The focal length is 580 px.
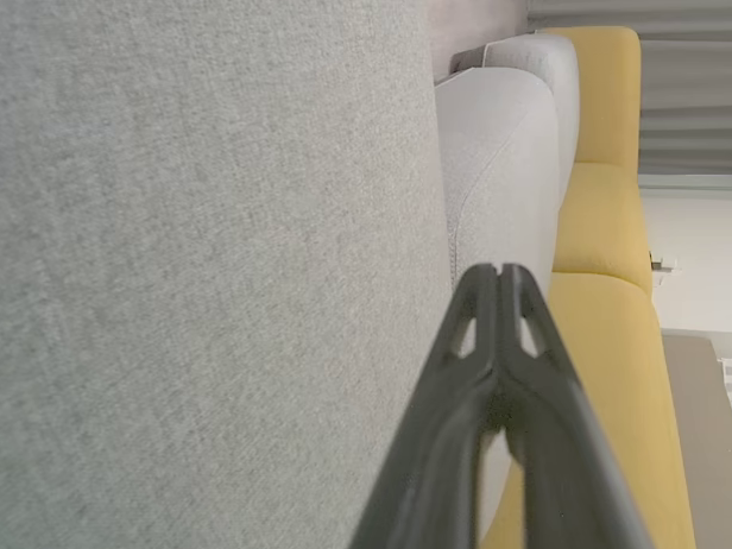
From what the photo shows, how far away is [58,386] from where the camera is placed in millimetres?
138

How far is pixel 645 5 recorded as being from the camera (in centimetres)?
304.6

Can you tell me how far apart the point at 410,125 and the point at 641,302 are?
1423 mm

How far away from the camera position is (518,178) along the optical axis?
879 millimetres

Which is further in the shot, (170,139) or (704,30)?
(704,30)

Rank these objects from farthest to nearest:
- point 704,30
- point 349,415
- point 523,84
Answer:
point 704,30 → point 523,84 → point 349,415

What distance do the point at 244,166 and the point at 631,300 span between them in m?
1.555

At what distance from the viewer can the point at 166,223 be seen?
0.161m

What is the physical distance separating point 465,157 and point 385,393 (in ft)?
1.681

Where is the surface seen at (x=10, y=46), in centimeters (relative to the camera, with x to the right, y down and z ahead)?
(-6.7, -4.4, 12.3)

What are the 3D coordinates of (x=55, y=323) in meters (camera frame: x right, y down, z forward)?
(-0.063, 0.010, 0.136)

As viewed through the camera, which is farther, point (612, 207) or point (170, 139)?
point (612, 207)

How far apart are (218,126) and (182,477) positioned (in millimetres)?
97

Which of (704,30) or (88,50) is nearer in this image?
(88,50)

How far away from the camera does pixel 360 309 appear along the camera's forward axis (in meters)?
0.264

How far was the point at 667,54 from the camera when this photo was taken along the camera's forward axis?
3.119 metres

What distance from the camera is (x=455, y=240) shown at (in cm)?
63.0

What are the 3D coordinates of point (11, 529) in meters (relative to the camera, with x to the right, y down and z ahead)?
(-0.069, 0.050, 0.132)

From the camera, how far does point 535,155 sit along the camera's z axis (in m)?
1.056

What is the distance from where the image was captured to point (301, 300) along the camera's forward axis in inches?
8.61

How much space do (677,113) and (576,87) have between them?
1470mm

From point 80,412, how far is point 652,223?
9.848ft

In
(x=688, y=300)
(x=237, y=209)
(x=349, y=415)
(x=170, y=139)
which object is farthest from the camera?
(x=688, y=300)
